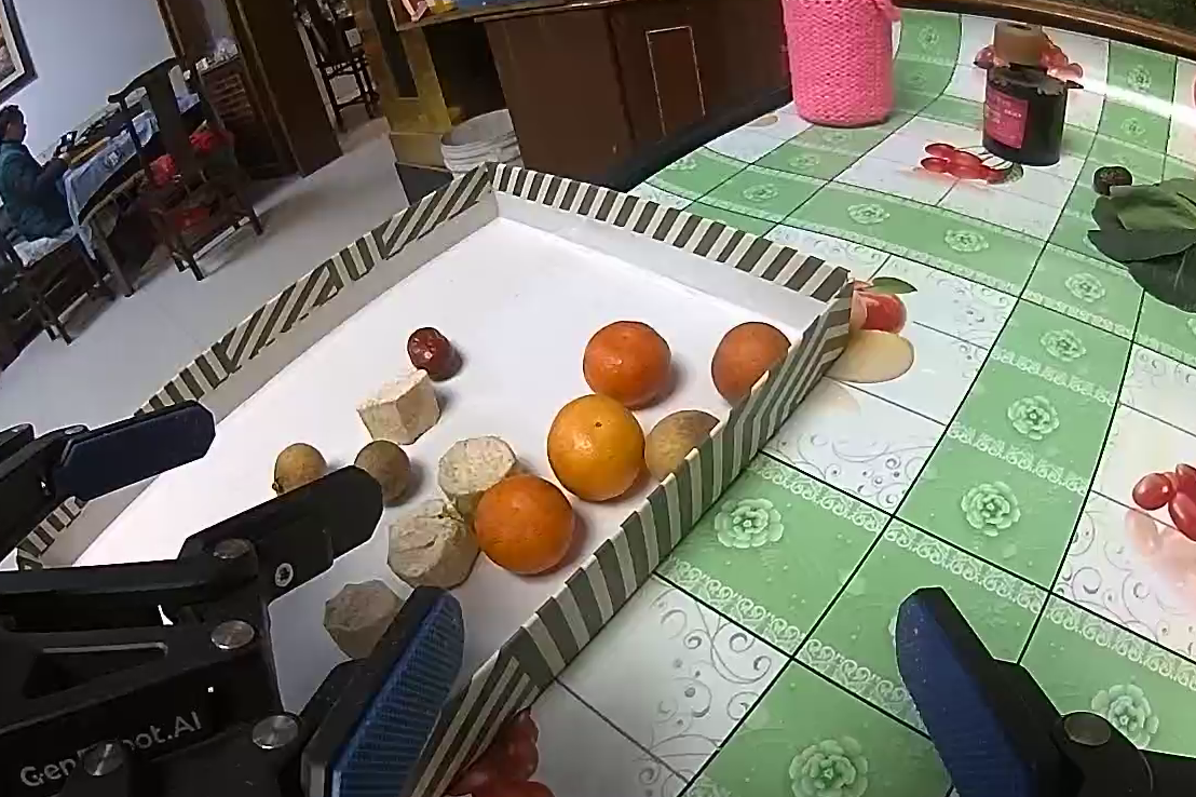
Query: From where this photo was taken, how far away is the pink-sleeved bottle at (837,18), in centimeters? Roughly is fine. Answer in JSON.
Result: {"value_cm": 38}
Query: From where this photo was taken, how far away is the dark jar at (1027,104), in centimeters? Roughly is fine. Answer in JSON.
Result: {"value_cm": 35}
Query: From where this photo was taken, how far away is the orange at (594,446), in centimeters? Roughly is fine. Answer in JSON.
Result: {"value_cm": 21}
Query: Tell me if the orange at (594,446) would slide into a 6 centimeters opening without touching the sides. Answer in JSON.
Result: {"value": true}
